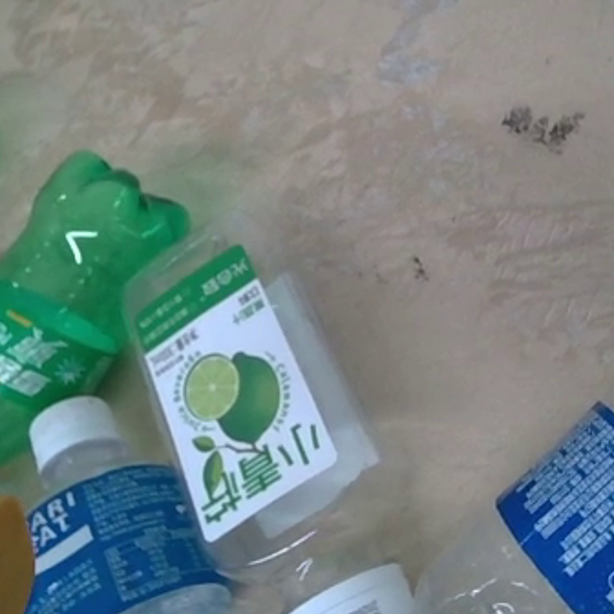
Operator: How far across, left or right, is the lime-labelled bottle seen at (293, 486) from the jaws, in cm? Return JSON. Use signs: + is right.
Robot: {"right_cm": -3.0}
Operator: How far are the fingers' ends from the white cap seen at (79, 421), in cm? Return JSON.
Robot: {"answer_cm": 20.5}
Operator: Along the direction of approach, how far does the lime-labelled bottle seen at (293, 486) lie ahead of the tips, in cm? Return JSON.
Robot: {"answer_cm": 9.9}
